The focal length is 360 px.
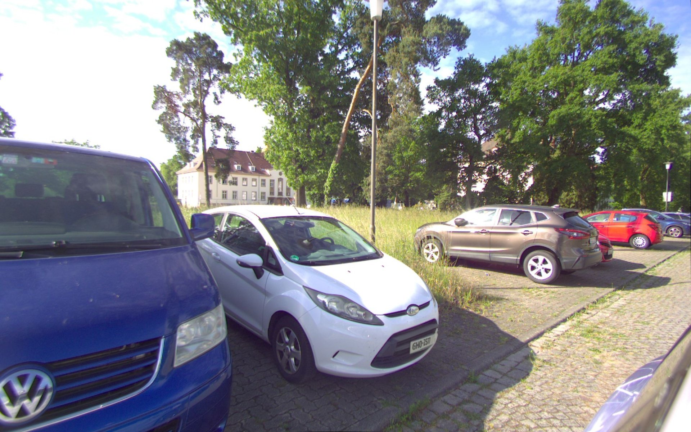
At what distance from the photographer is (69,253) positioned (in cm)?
176

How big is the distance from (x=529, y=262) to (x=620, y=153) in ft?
135

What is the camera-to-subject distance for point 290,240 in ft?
16.3

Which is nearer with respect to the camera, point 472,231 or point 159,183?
point 159,183

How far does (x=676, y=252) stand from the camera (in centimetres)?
1260

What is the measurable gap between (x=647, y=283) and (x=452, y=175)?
40258mm

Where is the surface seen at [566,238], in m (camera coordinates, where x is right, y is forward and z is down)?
(4.48, 7.10, 0.51)

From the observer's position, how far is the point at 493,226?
8.17 m

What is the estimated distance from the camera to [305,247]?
5.20 m

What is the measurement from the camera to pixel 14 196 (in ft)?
14.0

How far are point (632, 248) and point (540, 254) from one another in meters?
9.27

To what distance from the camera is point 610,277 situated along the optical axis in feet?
26.0

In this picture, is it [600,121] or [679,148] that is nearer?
[600,121]

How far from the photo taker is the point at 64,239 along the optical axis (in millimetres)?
1856

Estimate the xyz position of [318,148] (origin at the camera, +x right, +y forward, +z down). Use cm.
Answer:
(-233, 3783, -649)

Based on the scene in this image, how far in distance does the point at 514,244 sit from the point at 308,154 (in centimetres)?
2961

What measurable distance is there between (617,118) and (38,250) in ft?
192

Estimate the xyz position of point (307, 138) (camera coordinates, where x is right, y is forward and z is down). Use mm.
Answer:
(-3059, 32503, -6421)

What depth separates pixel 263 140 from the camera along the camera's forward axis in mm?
35781

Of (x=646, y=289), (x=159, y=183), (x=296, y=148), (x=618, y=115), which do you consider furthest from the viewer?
(x=618, y=115)

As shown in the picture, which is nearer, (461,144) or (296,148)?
(296,148)

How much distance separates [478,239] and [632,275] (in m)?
3.60

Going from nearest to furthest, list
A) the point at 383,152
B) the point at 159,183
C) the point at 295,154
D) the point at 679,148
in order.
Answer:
the point at 159,183
the point at 383,152
the point at 295,154
the point at 679,148
